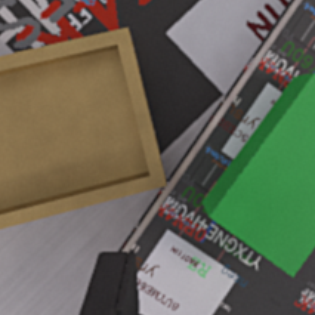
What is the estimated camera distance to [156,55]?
21.5cm

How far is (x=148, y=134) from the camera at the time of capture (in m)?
0.200

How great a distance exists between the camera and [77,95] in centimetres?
21.4

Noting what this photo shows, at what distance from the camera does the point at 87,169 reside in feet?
0.713
